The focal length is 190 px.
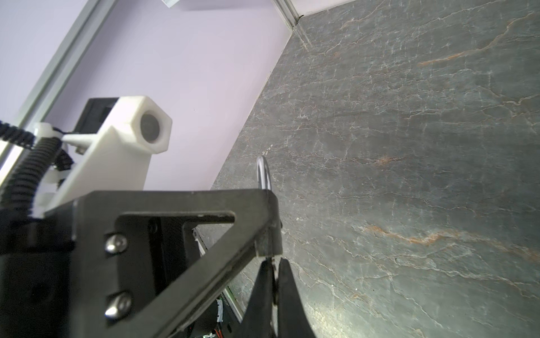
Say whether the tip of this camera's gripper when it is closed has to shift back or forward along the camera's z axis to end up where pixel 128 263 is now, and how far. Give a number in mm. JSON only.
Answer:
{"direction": "back", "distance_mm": 17}

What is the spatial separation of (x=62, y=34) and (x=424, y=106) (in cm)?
66.2

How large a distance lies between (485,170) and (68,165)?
0.396 m

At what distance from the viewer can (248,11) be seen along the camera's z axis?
0.575 metres

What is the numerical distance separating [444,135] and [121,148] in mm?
362

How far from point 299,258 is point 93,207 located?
0.307m

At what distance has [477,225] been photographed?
0.211 meters

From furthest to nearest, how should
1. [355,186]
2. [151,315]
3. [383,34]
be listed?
[383,34], [355,186], [151,315]

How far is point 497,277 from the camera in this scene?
19.0 cm

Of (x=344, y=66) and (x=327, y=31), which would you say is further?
(x=327, y=31)

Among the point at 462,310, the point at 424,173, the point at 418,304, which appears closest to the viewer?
the point at 462,310

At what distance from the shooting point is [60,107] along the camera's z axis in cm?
38.5

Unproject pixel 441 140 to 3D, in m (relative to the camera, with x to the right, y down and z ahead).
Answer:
(0.231, -0.029, 0.260)

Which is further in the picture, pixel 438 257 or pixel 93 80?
pixel 93 80

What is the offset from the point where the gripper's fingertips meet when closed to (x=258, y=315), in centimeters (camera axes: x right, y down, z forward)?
(-0.4, -0.3, -3.1)

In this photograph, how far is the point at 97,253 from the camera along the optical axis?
73mm

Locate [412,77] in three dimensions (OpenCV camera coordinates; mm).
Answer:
(233, -133, 318)

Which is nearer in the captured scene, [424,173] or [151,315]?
[151,315]

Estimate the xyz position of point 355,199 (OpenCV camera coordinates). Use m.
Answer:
(0.132, 0.056, 0.303)

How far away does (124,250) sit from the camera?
3.07 inches

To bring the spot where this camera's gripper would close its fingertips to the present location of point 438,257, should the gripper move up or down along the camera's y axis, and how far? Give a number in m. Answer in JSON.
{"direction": "down", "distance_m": 0.054}

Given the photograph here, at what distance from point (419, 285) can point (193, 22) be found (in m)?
0.666

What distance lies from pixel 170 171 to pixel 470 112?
0.642m

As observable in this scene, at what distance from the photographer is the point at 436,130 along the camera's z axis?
0.268m

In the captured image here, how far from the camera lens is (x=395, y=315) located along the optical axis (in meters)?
0.225

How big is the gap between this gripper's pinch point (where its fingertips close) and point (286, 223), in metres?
0.282

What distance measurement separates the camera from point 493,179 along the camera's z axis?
0.707 ft
